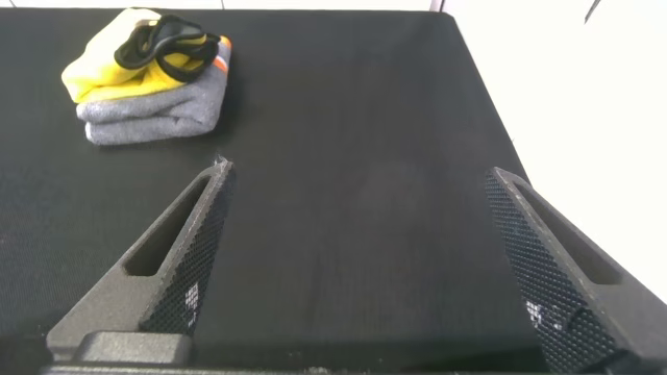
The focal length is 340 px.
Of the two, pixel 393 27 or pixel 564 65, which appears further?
pixel 393 27

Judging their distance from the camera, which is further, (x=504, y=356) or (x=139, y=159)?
(x=139, y=159)

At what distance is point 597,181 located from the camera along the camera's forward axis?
0.312 meters

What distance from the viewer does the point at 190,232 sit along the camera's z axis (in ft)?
0.307

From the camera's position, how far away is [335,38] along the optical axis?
58.6 centimetres

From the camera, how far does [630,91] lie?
10.91 inches

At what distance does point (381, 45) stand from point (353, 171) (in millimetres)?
293

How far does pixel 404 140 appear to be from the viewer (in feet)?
1.408

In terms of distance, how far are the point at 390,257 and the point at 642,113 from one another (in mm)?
238

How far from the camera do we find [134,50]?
0.355 metres

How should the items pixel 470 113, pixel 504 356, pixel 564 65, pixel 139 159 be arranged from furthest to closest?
pixel 470 113
pixel 139 159
pixel 564 65
pixel 504 356

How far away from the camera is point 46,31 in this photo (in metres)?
0.589

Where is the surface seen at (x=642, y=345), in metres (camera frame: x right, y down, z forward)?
(0.061, 0.030, 0.066)

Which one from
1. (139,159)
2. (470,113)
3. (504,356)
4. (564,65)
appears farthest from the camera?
(470,113)

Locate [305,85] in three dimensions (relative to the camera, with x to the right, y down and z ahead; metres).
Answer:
(-0.037, -0.156, 0.501)

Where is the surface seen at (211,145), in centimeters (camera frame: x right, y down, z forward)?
(-15.0, -5.7, 42.2)

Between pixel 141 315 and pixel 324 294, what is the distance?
0.814 ft

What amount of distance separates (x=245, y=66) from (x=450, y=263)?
418mm

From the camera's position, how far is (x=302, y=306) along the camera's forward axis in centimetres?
30.1

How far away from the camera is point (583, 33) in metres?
0.321

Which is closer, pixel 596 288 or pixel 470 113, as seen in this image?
pixel 596 288

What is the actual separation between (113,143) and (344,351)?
363 millimetres

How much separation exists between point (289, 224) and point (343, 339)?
0.408 feet
